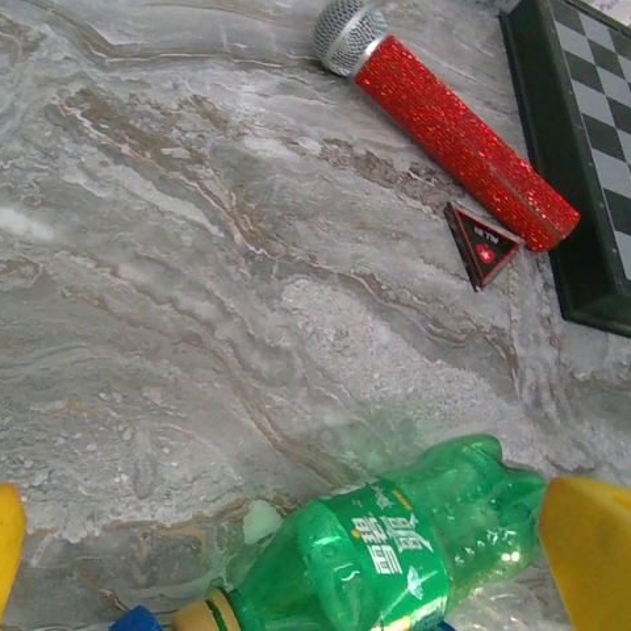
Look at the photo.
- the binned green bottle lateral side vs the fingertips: right
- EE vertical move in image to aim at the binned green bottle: down
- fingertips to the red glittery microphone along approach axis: 12.6 inches
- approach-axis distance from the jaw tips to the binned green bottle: 2.4 inches
